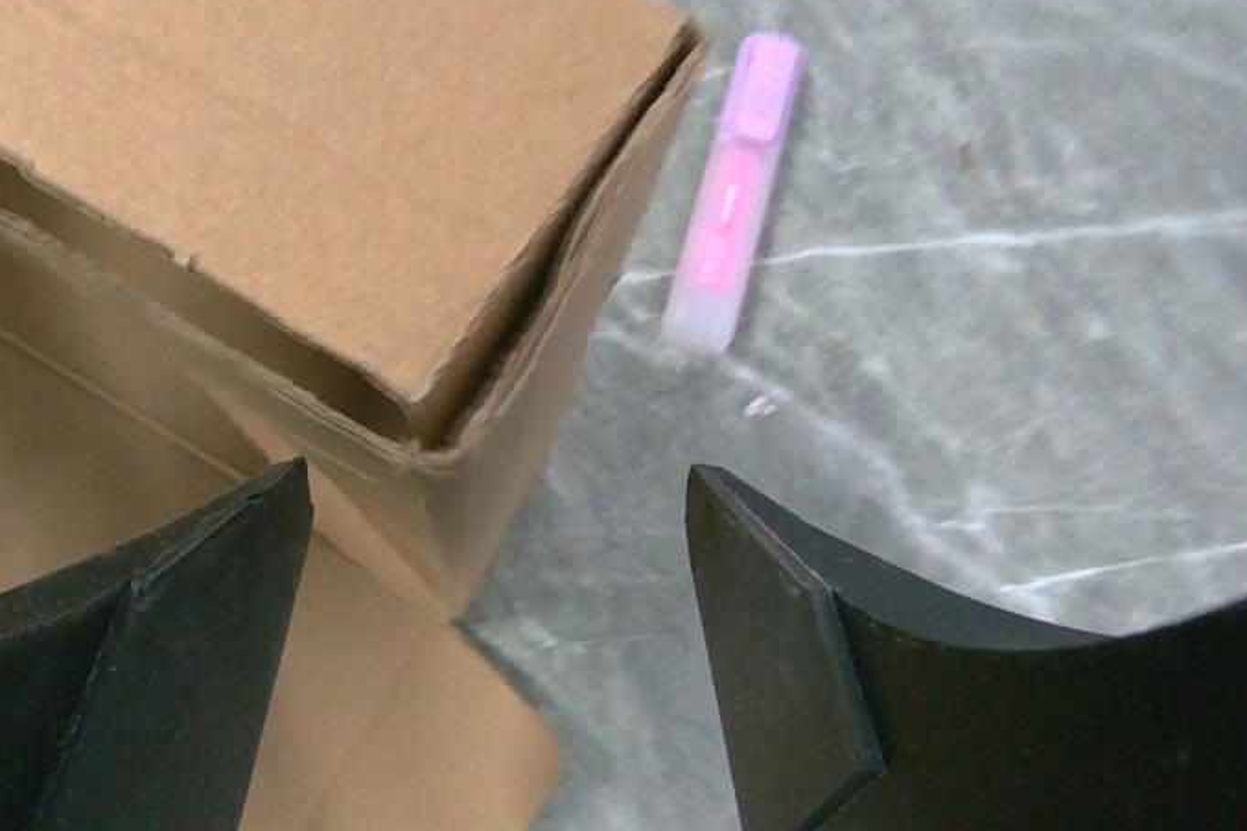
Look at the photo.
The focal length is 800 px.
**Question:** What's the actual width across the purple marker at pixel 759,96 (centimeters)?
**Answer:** 2.2 centimeters

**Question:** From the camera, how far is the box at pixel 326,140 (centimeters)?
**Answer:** 8.5 centimeters

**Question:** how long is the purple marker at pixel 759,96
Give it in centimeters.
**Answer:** 11.5 centimeters

